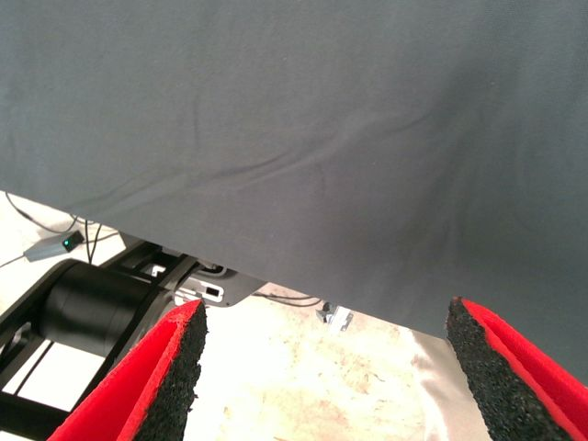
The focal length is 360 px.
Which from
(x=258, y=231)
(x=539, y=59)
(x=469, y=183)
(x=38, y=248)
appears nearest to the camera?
(x=539, y=59)

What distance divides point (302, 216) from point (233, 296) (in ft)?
2.819

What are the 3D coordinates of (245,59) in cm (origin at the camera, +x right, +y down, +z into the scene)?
(-2.6, -8.6, 18.1)

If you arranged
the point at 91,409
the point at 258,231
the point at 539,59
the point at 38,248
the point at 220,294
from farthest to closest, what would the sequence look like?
1. the point at 38,248
2. the point at 220,294
3. the point at 258,231
4. the point at 539,59
5. the point at 91,409

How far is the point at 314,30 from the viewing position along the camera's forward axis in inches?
6.71

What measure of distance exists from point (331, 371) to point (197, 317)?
1.730 meters

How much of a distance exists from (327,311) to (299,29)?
1304mm

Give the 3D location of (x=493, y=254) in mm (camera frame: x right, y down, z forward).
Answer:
(121, 17, 216)

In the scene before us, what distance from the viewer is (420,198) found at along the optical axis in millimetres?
205

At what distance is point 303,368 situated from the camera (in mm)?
1695

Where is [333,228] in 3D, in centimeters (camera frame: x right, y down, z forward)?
(2.3, 0.1, 22.4)

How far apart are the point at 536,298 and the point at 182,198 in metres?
0.237

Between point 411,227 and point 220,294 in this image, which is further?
point 220,294

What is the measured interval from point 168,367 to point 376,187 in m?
0.161

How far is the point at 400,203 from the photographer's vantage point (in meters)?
0.209

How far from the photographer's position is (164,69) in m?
0.189

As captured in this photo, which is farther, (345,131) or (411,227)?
(411,227)

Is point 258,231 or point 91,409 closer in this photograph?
point 91,409

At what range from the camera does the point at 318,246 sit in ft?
0.760

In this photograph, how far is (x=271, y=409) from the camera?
1.884 metres

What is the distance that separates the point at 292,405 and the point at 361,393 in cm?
37.7

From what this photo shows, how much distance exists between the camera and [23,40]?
193 millimetres

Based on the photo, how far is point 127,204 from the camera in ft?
0.773
